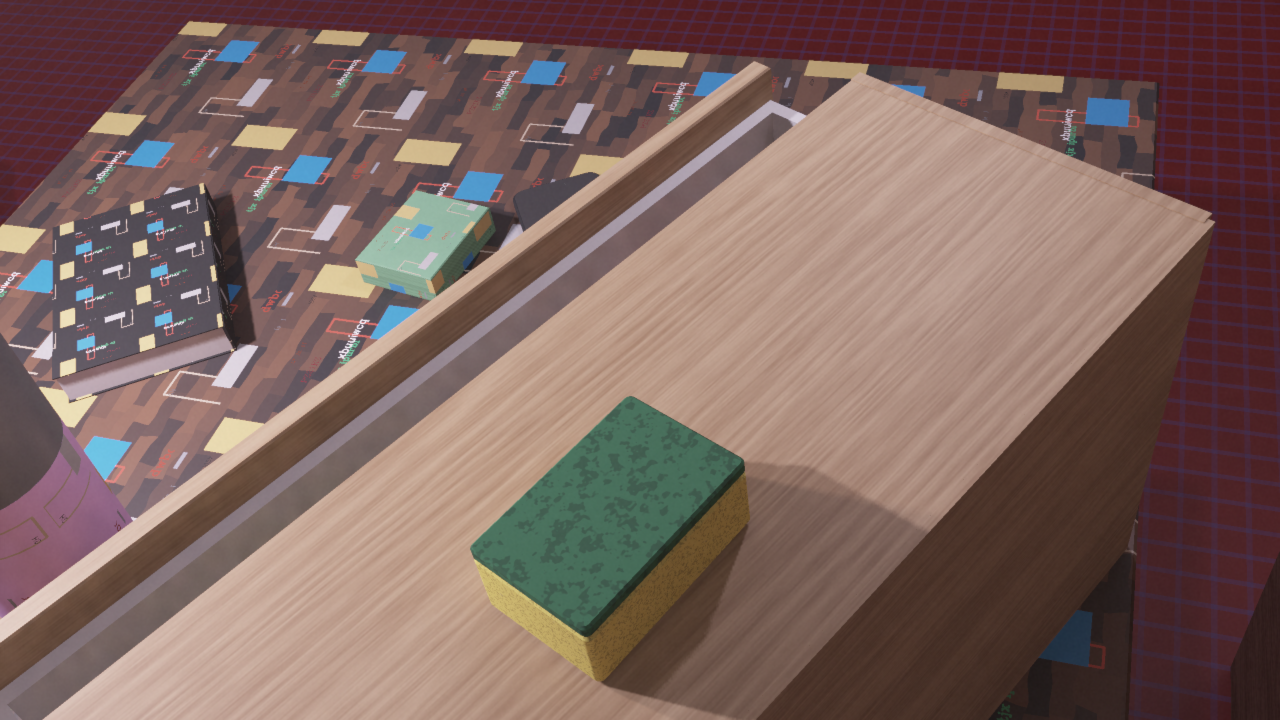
[request] Which sits in front relative to the camera, the sponge at (613, 535) or the book at (139, 293)? Return JSON.
[reply] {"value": "sponge"}
[request] farther from camera: the spot at (509, 238) or the spot at (1174, 70)? Return JSON.
[reply] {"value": "spot at (1174, 70)"}
[request] how far away is the sponge at (613, 535) from the book at (139, 293)
(Unit: cm) Return JSON.
[reply] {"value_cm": 64.7}
[request] So how far away from us is the spot at (197, 294) in this picture (cm)? Return JSON.
[reply] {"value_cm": 94.4}
